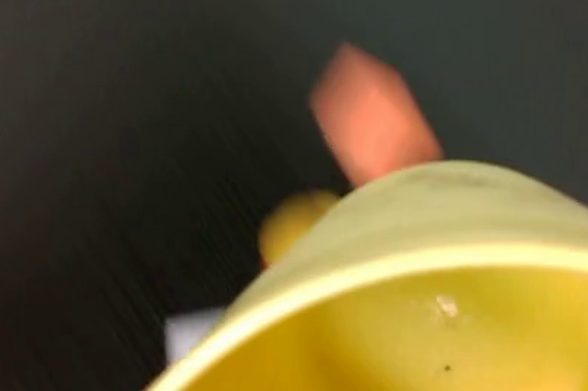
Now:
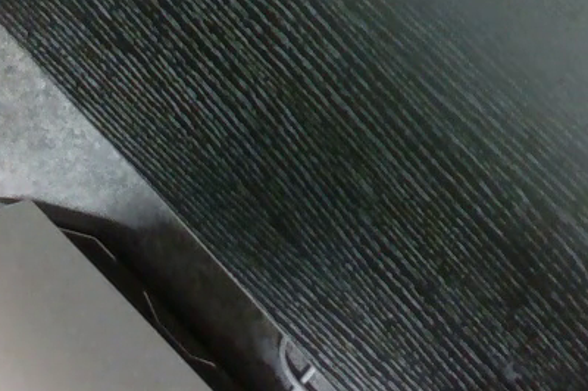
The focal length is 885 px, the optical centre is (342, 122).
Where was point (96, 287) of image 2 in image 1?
out of view
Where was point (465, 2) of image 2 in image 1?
out of view
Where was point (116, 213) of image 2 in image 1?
out of view
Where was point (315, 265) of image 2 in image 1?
out of view
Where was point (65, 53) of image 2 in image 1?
out of view
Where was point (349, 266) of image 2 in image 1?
out of view
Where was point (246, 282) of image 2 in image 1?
out of view
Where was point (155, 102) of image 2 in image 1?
out of view
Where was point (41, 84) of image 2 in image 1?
out of view
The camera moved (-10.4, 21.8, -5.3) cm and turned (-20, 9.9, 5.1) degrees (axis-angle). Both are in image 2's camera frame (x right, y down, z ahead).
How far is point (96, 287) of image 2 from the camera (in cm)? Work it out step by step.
In image 1: out of view, so can't triangulate
Depth ~ 101.5 cm
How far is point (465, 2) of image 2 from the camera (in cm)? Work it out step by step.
In image 1: out of view, so can't triangulate
Depth ~ 47.6 cm
